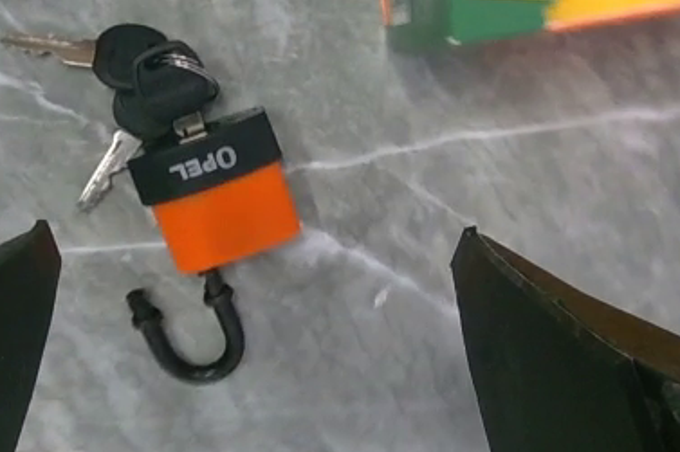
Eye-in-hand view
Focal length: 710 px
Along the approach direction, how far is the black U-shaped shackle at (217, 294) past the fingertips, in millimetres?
35 millimetres
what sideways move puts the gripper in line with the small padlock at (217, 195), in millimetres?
left: 13 millimetres
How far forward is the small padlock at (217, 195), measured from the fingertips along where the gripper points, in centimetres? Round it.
5 centimetres
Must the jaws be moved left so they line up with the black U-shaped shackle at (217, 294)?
yes
